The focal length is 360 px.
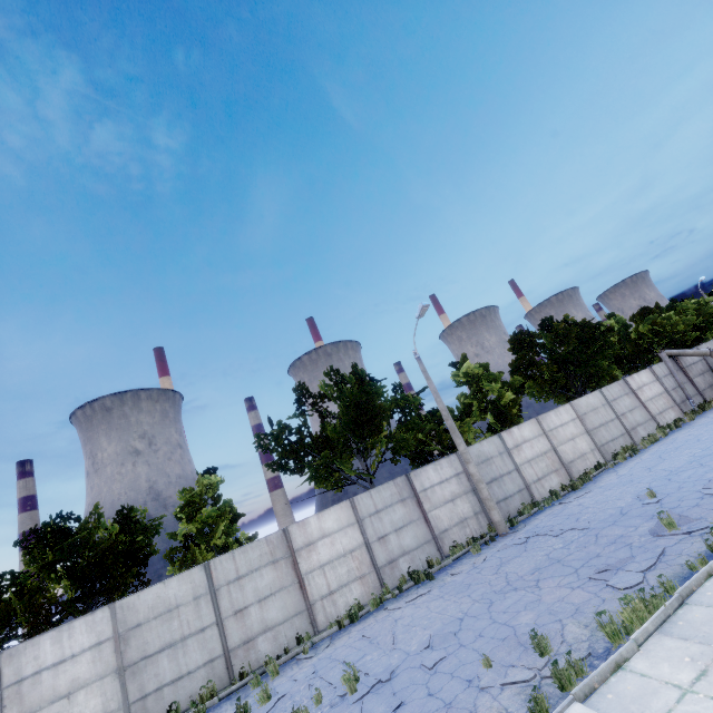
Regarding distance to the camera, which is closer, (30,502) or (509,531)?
(509,531)

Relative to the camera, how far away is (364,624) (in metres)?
11.8

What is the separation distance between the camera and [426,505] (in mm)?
15906

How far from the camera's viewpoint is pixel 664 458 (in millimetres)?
16125

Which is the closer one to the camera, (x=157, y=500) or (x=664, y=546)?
(x=664, y=546)

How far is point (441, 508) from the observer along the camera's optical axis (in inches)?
632

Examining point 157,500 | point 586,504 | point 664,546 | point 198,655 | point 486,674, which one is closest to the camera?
point 486,674

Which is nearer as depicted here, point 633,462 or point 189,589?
point 189,589

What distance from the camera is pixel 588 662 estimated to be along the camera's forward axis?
237 inches

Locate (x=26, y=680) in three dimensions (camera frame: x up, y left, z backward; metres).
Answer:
(-9.40, 9.59, -10.35)

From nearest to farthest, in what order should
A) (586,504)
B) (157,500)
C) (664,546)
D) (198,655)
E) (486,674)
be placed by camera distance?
(486,674) → (664,546) → (198,655) → (586,504) → (157,500)

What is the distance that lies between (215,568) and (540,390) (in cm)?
2440

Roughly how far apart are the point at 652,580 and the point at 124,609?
14698 mm

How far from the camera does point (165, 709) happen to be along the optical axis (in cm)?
1088

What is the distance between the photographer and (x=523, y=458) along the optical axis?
18438mm

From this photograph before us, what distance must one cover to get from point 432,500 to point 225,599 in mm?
9014

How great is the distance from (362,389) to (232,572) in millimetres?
8904

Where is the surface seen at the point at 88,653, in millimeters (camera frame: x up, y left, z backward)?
(-9115, 8226, -10945)

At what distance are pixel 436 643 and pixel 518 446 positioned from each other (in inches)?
481

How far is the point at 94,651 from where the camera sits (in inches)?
433

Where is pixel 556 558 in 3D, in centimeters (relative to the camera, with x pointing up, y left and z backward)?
(-599, -592, -1055)

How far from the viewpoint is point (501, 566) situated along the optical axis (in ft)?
38.5

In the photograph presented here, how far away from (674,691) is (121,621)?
1404cm
